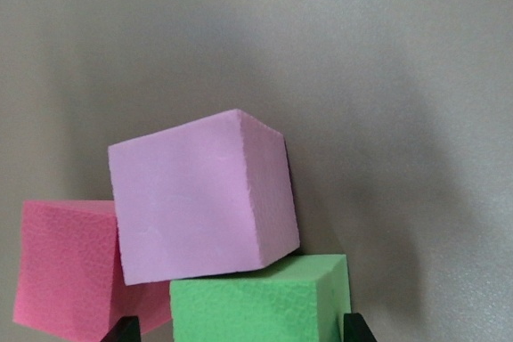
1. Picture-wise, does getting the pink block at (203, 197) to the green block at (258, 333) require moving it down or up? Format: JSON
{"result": "down"}
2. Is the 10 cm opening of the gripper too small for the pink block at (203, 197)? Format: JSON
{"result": false}
